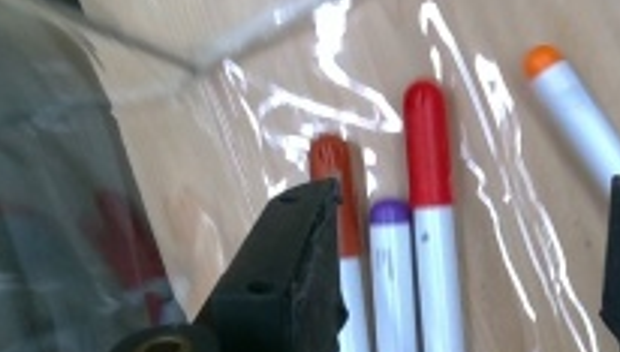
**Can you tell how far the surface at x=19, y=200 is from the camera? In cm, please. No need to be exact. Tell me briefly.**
The surface at x=19, y=200 is at a depth of 32 cm.

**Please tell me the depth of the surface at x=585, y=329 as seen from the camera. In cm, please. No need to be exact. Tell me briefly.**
The surface at x=585, y=329 sits 22 cm from the camera.

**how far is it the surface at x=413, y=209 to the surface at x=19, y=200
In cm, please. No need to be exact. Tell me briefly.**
The surface at x=413, y=209 and the surface at x=19, y=200 sit about 19 cm from each other.

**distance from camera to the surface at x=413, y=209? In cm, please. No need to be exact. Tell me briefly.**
The camera sees the surface at x=413, y=209 at a depth of 23 cm.

